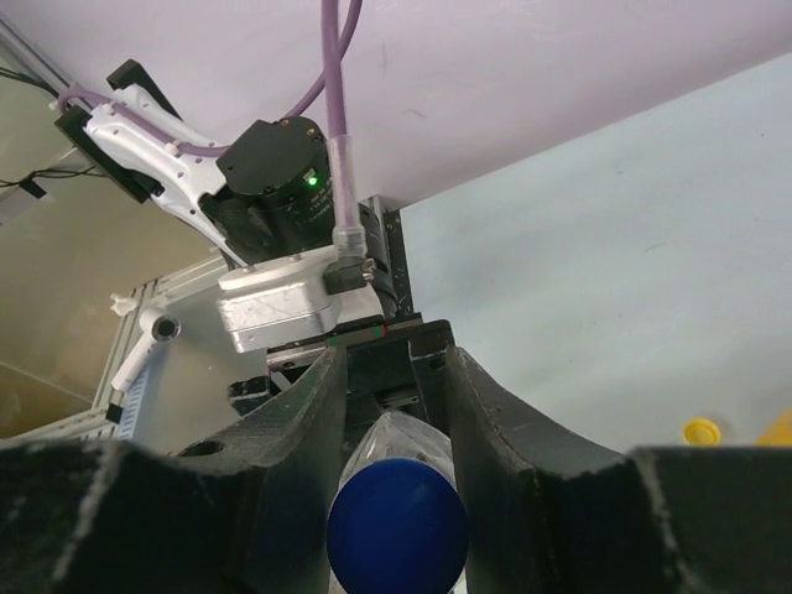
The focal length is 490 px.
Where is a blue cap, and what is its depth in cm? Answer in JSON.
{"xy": [397, 525], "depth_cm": 9.8}
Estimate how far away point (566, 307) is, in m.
0.586
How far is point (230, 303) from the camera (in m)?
0.190
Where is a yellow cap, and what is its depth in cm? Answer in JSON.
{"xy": [699, 432], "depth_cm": 45.0}
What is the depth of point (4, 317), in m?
1.179
